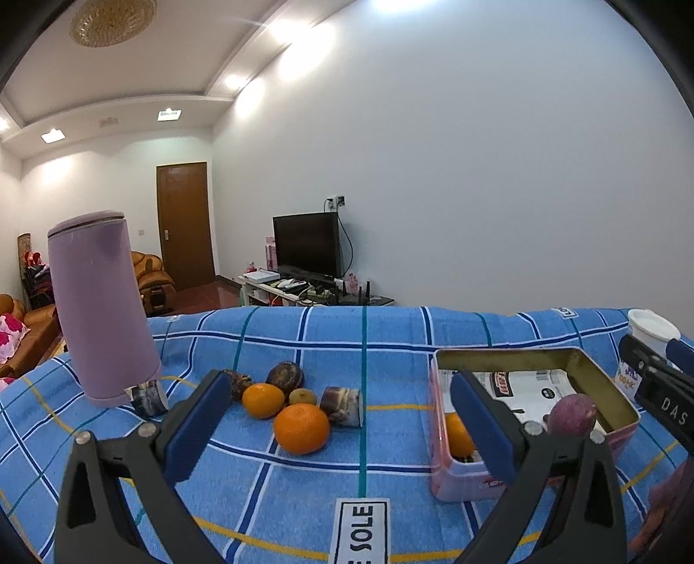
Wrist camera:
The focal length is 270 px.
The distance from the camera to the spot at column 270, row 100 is 215.9 centimeters.
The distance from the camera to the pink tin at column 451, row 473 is 12.7 centimeters.
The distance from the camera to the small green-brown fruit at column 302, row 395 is 24.6 centimeters.
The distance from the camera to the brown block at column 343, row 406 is 21.8 centimeters.
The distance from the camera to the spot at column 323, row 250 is 182.3 centimeters.
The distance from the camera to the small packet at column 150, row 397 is 21.4 centimeters.
